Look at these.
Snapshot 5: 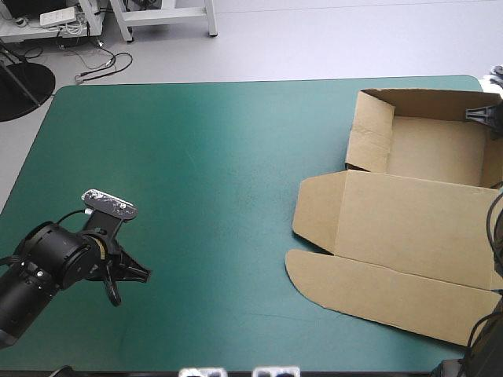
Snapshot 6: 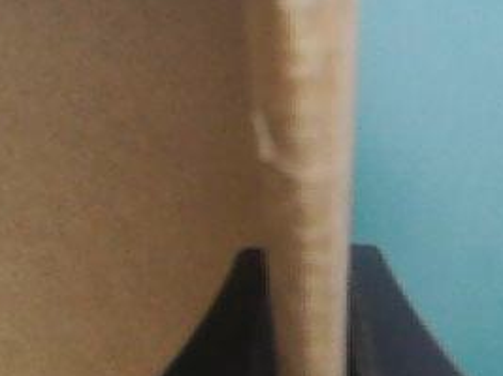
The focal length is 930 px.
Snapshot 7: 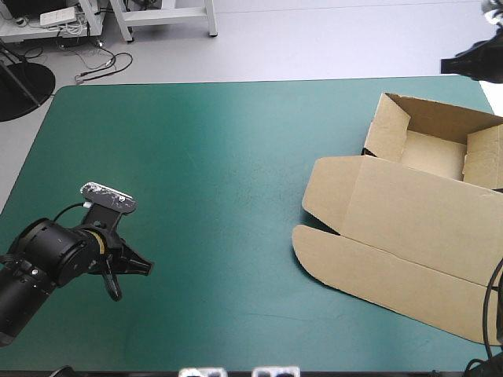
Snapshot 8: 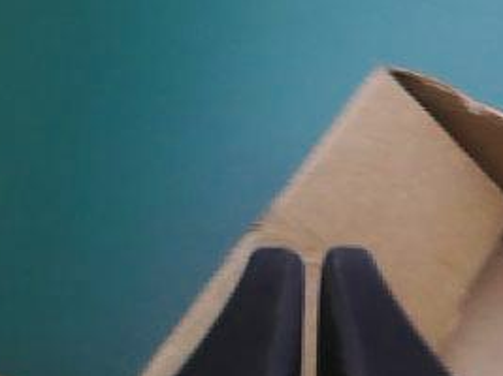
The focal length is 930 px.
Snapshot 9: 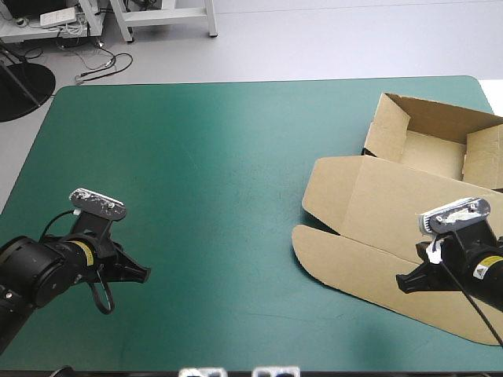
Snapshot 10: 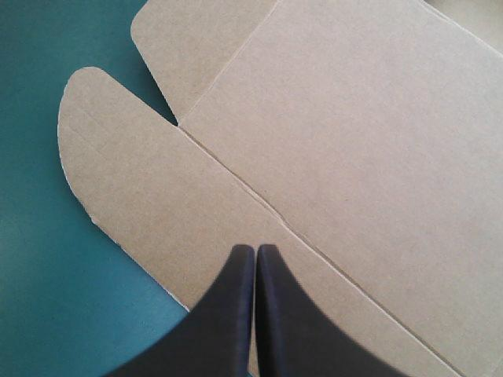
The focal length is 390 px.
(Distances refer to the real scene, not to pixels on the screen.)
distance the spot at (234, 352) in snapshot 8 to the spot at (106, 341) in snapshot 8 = 16.5 inches
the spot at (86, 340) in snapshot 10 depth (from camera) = 10.5 inches
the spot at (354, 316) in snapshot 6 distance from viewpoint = 3.9 inches
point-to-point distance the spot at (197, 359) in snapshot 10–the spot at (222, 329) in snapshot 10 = 0.4 inches
